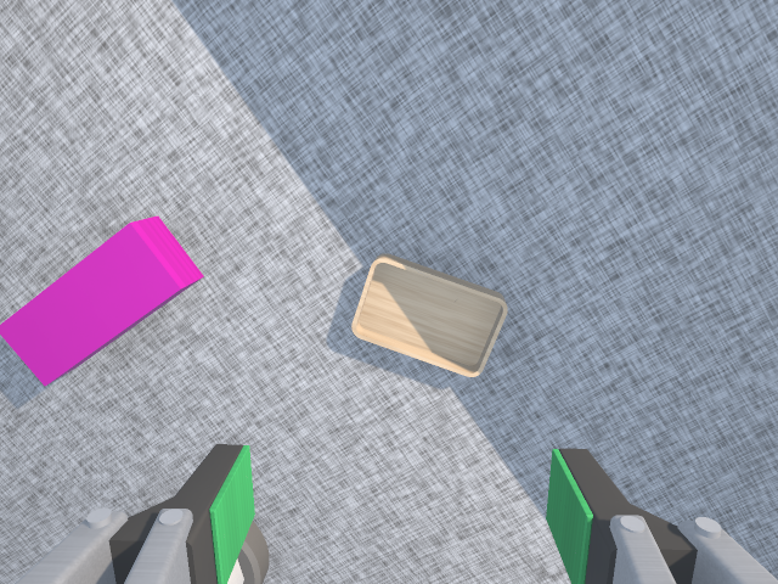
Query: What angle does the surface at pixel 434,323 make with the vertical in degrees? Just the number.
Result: 90
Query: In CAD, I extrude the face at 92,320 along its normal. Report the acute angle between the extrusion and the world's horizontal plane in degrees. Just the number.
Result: 90
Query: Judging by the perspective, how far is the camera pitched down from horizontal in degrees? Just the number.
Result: 73
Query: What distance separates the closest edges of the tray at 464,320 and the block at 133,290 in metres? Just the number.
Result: 0.093
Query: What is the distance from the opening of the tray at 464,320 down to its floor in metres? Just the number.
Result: 0.010
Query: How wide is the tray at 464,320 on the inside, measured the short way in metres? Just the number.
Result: 0.044
